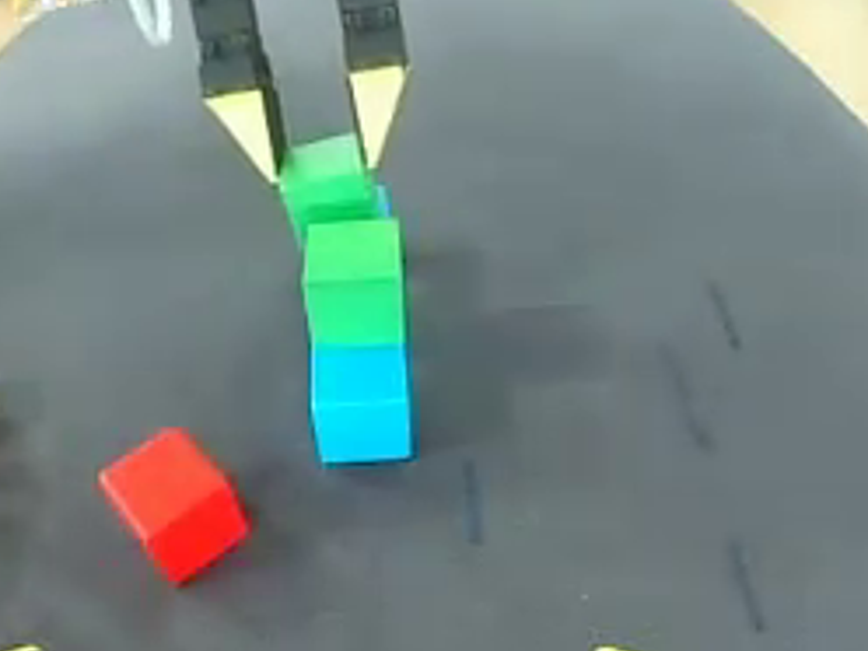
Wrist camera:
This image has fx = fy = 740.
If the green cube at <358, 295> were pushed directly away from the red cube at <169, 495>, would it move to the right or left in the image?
right
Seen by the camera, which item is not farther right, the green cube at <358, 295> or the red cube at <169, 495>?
the red cube
